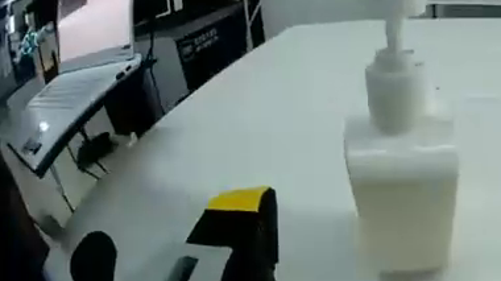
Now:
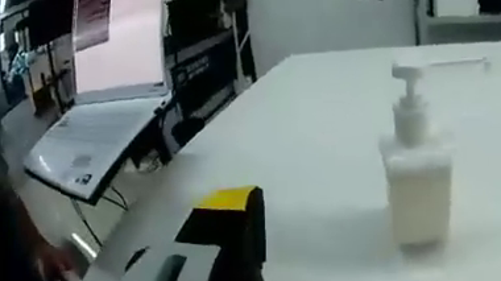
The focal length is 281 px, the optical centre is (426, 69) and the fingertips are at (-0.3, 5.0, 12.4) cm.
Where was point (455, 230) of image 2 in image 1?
[459, 252]
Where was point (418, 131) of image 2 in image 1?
[406, 108]
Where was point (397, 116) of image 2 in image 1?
[371, 82]
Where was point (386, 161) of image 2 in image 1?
[351, 156]
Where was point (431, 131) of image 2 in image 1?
[428, 110]
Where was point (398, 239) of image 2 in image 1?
[377, 266]
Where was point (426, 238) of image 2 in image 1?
[419, 267]
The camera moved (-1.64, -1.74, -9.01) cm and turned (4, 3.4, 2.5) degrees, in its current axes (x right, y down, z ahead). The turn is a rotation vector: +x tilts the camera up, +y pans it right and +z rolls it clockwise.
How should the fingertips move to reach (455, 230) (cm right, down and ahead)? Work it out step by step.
Match in image 1: (459, 252)
Lens distortion: significant, but it mostly cancels in the depth
Without the rotation = (459, 252) rotated by (-4, -3.4, -2.5) degrees = (452, 279)
Parallax in y = 279 − 230 = 49 px
Pixels from centre = 279 − 69 = 210 px
Depth = (focal length × move down − pixels from centre × move ahead) / parallax = (281 × (-1.74) − 210 × (-9.01)) / 49 = (-488.94 − (-1892.1)) / 49 = 1403.16 / 49 = 28.6 cm
Right of the camera ≈ 3.4 cm
Down from the camera ≈ 18.6 cm
Offset = (right, down, depth) − fingertips = (3.4, 18.6, 28.6) − (-0.3, 5.0, 12.4) = (3.7, 13.6, 16.2) cm
Would closing now pinch that exact spot? no
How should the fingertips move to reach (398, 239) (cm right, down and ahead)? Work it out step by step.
Match in image 1: (377, 266)
Lens distortion: too large to triangulate
Depth by eye ≈ 24.4 cm
Right of the camera ≈ -2.8 cm
Down from the camera ≈ 17.1 cm
Offset = (right, down, depth) − fingertips = (-2.8, 17.1, 24.4) − (-0.3, 5.0, 12.4) = (-2.5, 12.1, 12.0) cm
Would closing now pinch that exact spot? no
